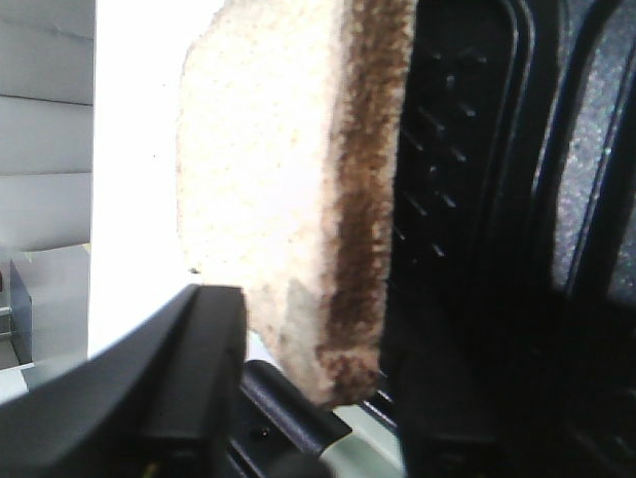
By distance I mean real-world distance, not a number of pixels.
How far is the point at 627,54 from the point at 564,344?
6.3 centimetres

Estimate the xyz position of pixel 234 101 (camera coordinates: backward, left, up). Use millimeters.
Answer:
(-149, 25, 41)

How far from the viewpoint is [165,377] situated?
8.7 centimetres

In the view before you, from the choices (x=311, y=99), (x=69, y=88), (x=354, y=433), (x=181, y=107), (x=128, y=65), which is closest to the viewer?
(x=311, y=99)

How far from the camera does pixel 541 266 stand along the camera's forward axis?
118 mm

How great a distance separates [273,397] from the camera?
0.181 metres

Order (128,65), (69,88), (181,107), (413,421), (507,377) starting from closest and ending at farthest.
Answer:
(413,421) < (507,377) < (181,107) < (128,65) < (69,88)

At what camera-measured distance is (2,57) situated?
0.812 meters

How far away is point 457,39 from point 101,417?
0.374ft

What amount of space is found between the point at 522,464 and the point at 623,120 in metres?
0.071

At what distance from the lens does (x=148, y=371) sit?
0.082m

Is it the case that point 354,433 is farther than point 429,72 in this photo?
Yes

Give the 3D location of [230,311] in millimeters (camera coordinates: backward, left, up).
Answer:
(-105, 18, -15)

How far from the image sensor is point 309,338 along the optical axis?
4.22 inches

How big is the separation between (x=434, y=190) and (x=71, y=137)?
3.051 feet

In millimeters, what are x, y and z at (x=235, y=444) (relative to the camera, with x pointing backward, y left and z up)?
(-167, 26, -66)

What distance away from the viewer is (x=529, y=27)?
0.112m

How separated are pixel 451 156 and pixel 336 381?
0.065 meters

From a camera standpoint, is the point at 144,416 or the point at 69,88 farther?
the point at 69,88

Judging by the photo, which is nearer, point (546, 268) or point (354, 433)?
point (546, 268)

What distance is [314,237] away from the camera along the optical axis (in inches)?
4.13

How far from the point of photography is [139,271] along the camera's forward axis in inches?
17.89

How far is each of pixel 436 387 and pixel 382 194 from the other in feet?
0.122
